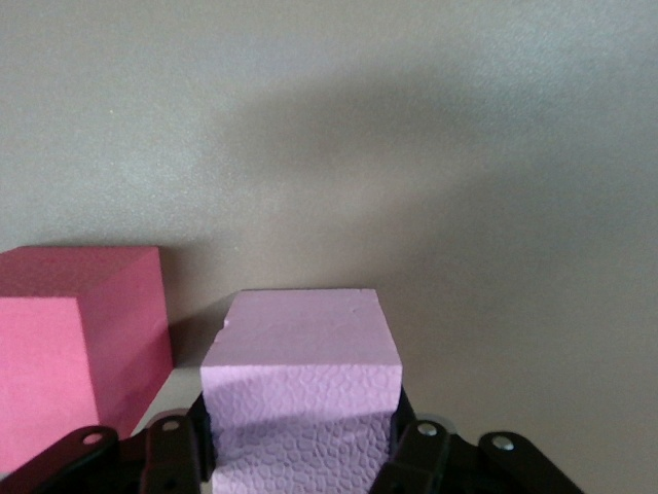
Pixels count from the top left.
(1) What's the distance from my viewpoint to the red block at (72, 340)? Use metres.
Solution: 0.12 metres.
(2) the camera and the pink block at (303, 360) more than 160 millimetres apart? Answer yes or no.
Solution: No.
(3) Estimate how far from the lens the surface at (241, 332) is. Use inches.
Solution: 5 inches.
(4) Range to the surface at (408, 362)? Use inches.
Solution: 7 inches.
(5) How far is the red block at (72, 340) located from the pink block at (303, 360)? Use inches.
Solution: 3 inches.
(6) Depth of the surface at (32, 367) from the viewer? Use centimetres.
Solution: 12 centimetres.
